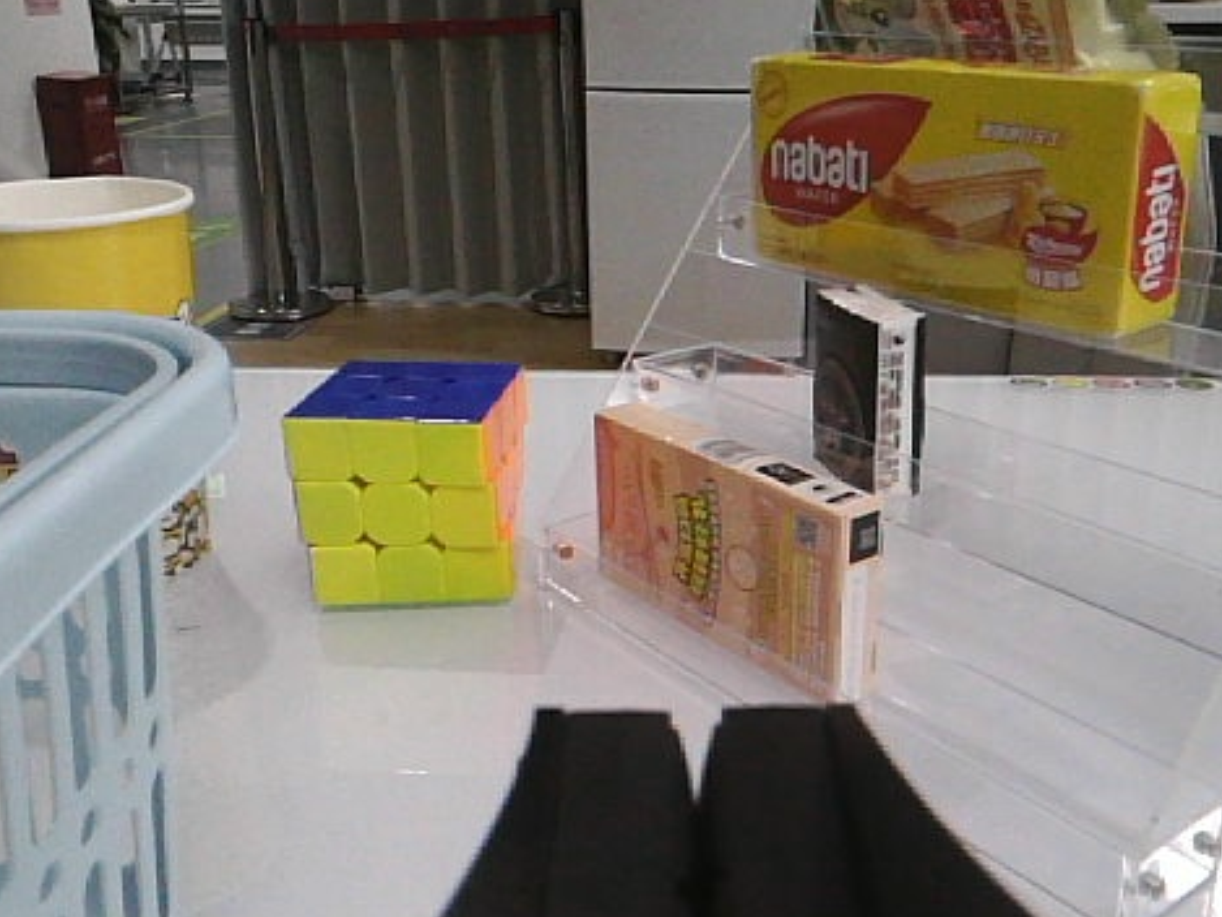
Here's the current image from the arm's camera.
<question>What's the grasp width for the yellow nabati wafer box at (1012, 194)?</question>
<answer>9.0 cm or so.</answer>
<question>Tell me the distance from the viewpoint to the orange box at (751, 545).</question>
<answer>Approximately 50.9 cm.</answer>
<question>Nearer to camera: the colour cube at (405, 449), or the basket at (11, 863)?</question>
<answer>Looks like the basket.</answer>
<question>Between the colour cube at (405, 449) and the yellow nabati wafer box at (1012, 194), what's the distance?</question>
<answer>27.1 cm</answer>
